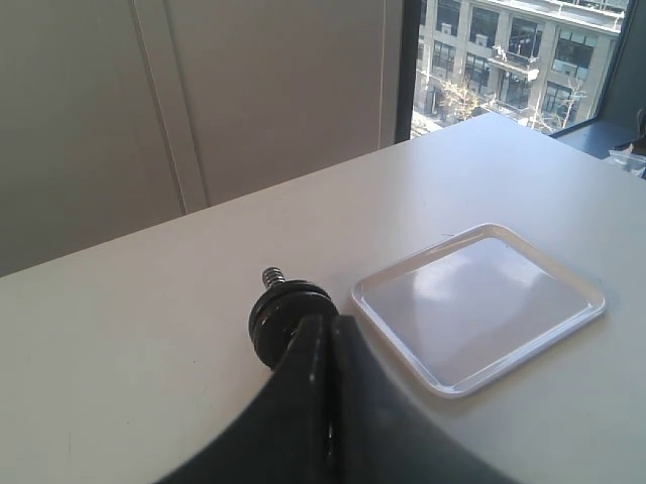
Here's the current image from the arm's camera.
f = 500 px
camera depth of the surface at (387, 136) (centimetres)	138.0
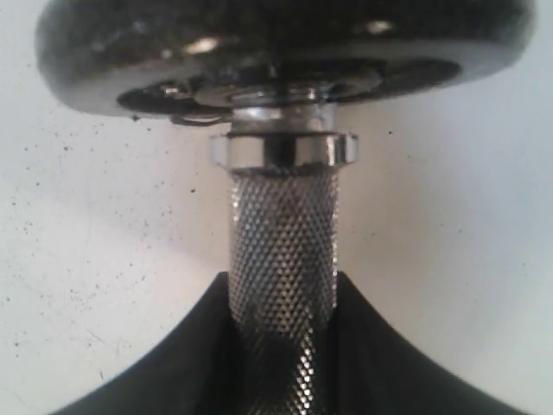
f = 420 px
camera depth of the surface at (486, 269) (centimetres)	15.0
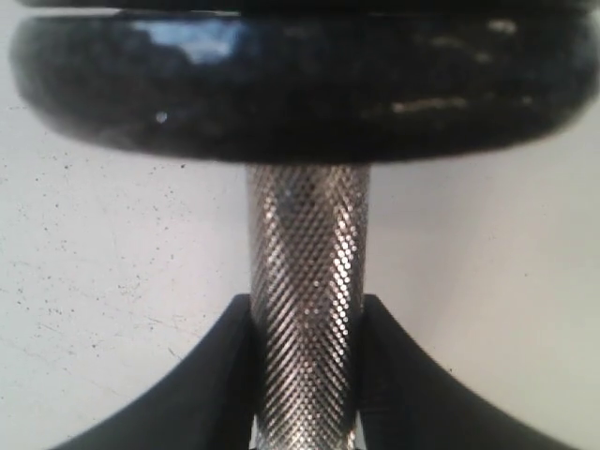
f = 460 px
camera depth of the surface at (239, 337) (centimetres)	8.8
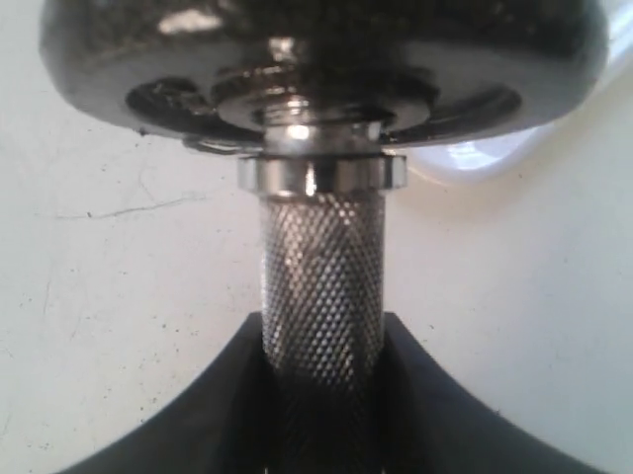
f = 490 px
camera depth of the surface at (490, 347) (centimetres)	18.8
